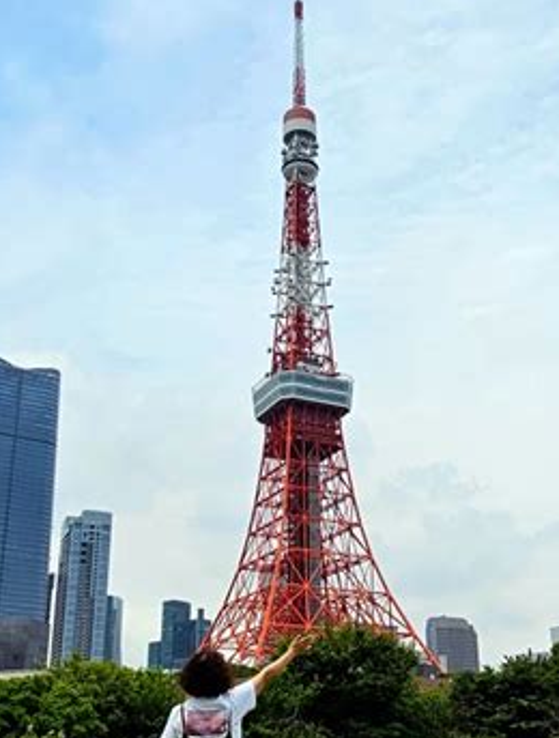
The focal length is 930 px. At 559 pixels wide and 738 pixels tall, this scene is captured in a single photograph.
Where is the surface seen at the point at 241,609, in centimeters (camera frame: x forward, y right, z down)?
(4513, -179, 1171)

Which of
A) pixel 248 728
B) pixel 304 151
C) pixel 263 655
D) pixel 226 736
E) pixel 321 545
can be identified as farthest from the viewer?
pixel 304 151

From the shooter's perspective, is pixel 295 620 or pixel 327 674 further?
pixel 295 620

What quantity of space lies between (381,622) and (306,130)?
29.7 m

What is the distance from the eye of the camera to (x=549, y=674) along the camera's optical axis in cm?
2860

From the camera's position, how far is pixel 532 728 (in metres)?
27.7

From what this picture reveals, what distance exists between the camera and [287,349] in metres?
51.9

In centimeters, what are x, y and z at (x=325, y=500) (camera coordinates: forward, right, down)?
(4779, 242, 678)

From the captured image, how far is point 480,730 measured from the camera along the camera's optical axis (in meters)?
29.0

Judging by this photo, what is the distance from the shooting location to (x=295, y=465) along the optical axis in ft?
160

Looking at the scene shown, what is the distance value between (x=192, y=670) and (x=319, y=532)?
43.4m

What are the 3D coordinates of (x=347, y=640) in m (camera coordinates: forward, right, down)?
(28.60, 2.12, 8.41)

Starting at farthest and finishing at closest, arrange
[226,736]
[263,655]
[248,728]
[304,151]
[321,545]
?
[304,151] > [321,545] > [263,655] > [248,728] > [226,736]

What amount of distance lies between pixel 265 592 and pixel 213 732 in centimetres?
4165

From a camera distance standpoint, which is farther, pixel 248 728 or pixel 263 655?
pixel 263 655

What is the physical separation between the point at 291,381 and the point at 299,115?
18203mm

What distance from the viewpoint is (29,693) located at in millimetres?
22398

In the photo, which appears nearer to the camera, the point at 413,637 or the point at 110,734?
the point at 110,734

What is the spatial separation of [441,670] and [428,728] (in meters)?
16.6

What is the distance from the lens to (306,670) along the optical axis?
28.1 metres

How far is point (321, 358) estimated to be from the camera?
51.8 metres

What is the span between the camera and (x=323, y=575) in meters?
46.3

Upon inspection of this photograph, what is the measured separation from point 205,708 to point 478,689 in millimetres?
27919
